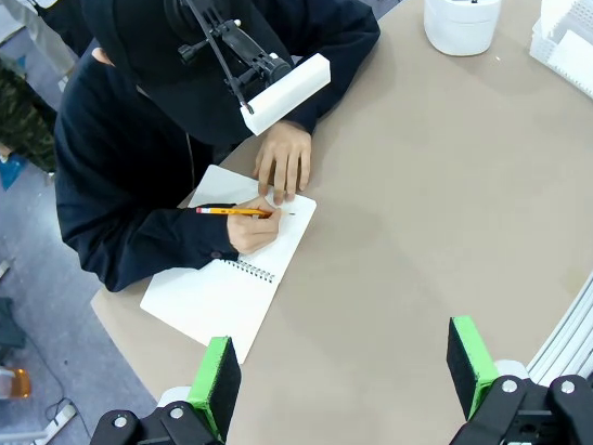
how much behind pixel (288, 298) is pixel (46, 77)
Answer: about 172 cm
how much behind pixel (407, 400) is pixel (35, 145)
Answer: about 115 cm
how much behind pixel (555, 113) is pixel (33, 335)
Answer: about 110 cm
What is the true 3D distance from pixel (46, 77) to pixel (555, 113)?
Answer: about 299 cm
Tell me the distance from the viewpoint to pixel (40, 157).
Answer: about 174 cm
